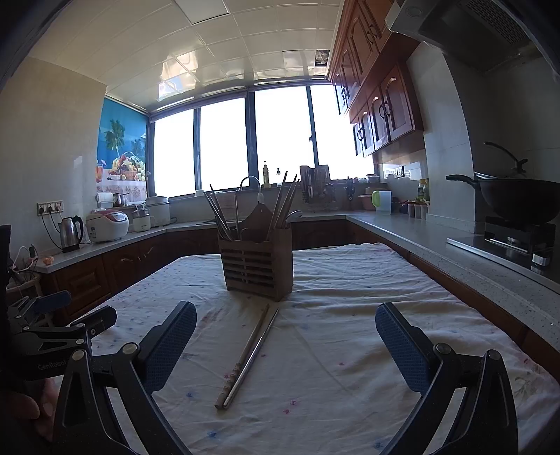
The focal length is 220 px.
- Which one is more distant from the lens: point (x=237, y=183) or point (x=270, y=421)?
= point (x=237, y=183)
- Need to know the nearer one: point (x=245, y=224) or point (x=297, y=407).
= point (x=297, y=407)
- What's the range from the camera to point (x=326, y=110)? Report lengths in millimetres. Number only.
= 2021
- Roughly how far is point (x=237, y=183) from point (x=270, y=421) in the actual scene? Report lengths in millimetres. Number only.
= 2290
- Is the distance from the camera to point (x=165, y=161) smaller than the distance from the camera to point (x=347, y=296)? Yes or no?
= no
- Point (x=165, y=161) from point (x=245, y=224), distance? Report lengths in millimetres. Number only.
= 2399
